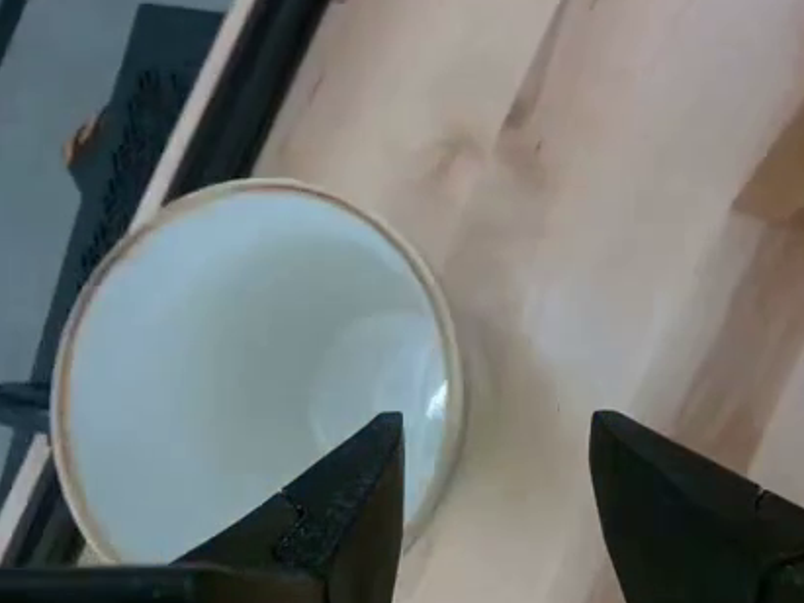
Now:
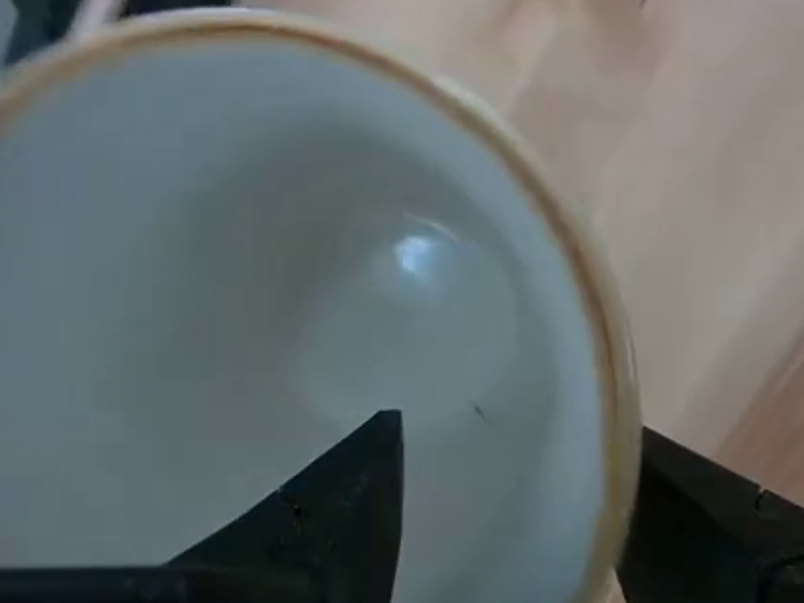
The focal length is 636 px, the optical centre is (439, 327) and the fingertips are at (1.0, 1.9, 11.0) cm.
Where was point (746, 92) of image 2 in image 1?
[625, 208]
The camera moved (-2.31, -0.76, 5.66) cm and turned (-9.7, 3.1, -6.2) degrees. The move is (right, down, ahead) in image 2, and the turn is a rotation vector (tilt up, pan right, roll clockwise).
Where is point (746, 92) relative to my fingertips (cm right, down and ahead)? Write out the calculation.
Match in image 1: (625, 208)
Lens distortion: small
Without the rotation = (625, 208) rotated by (9.7, -3.1, 6.2) degrees = (614, 115)
Parallax in x = 614 - 746 = -132 px
Pixels from centre = 614 - 439 = 175 px
Depth = (focal length · move right - pixels from centre · move ahead) / parallax = (636 · (-2.31) - 175 · 5.66) / (-132) = (-1469.16 - 990.5) / (-132) = -2459.66 / (-132) = 18.6 cm
Right of the camera = (x - centre x) · depth / focal length = (746 - 439) · 18.6 / 636 = 9.0 cm
Down from the camera = (y - centre y) · depth / focal length = (92 - 327) · 18.6 / 636 = -6.9 cm
From the fingertips = (right, down, depth) - fingertips = (9.0, -6.9, 18.6) - (1.0, 1.9, 11.0) = (8.0, -8.8, 7.6) cm
Is that point where the fingertips would close? no
